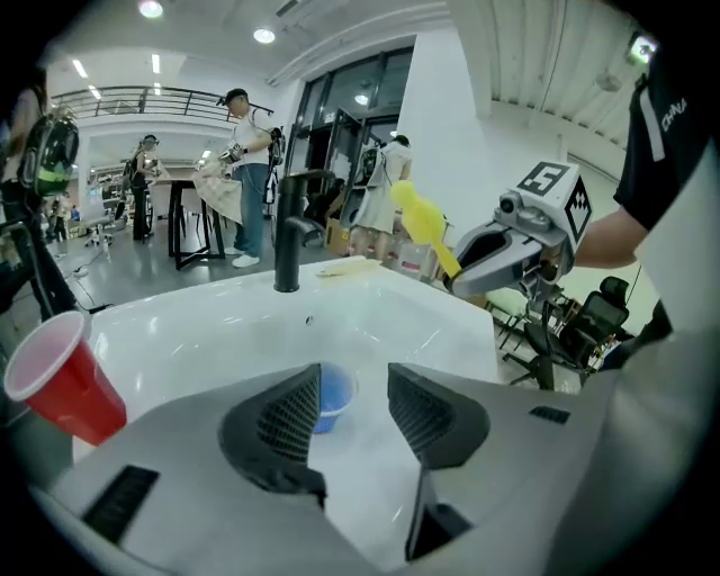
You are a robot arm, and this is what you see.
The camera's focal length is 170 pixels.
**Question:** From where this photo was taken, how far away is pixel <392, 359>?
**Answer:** Pixel <392, 359> sits about 22.0 centimeters away.

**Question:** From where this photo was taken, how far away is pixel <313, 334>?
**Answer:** Pixel <313, 334> sits about 22.7 centimeters away.

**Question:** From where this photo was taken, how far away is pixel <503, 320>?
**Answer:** Pixel <503, 320> sits about 184.9 centimeters away.

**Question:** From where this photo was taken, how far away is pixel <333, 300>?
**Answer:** Pixel <333, 300> sits about 30.0 centimeters away.

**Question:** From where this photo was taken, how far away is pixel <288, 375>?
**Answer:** Pixel <288, 375> sits about 7.7 centimeters away.

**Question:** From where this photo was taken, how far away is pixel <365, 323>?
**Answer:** Pixel <365, 323> sits about 27.5 centimeters away.

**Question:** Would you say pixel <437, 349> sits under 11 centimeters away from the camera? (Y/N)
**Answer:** N

